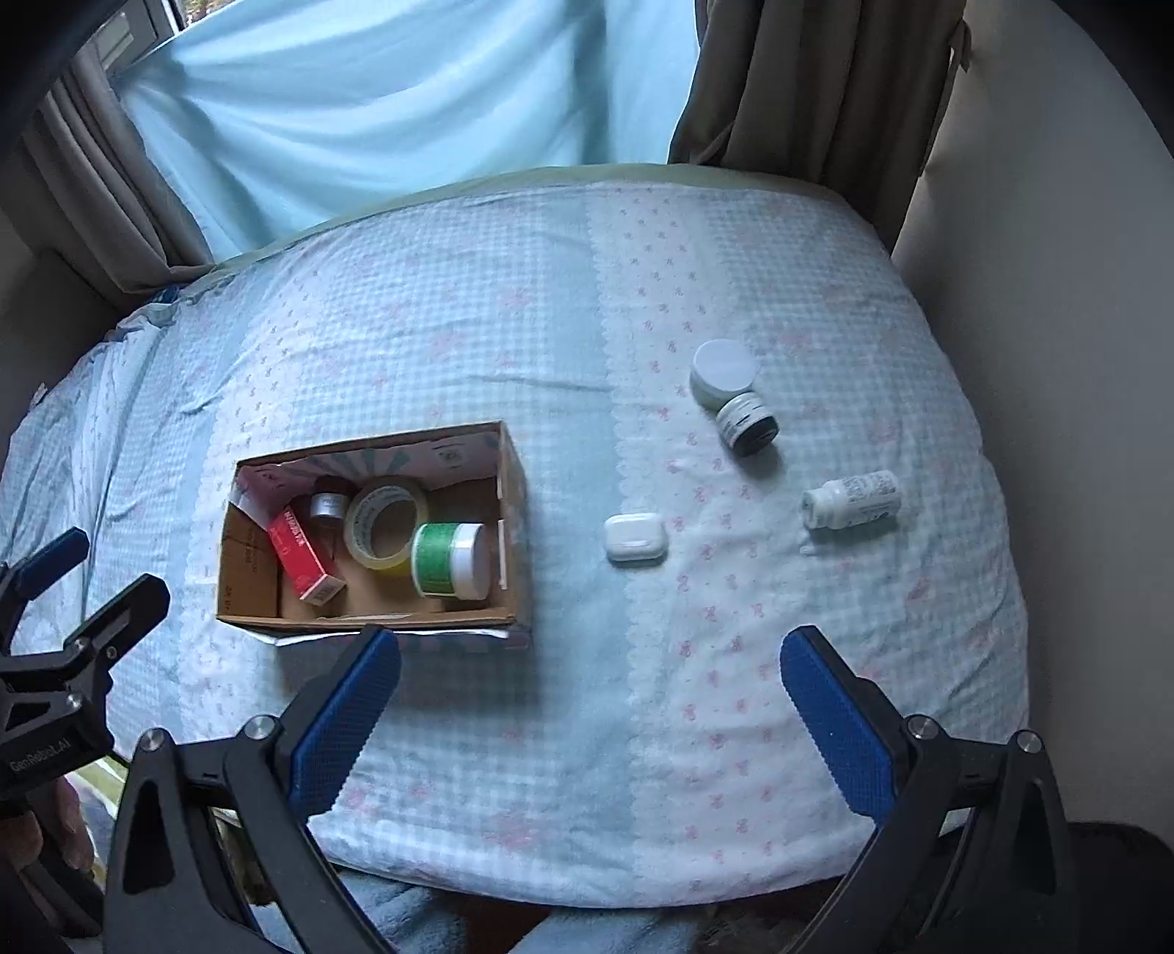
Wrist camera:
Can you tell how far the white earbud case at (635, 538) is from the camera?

41 cm

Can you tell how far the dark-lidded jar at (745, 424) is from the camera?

40 cm

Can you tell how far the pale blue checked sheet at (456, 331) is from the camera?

51 cm

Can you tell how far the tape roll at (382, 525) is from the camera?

43 cm

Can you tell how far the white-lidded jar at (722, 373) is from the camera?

43 cm

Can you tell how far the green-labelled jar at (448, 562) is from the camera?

35 cm

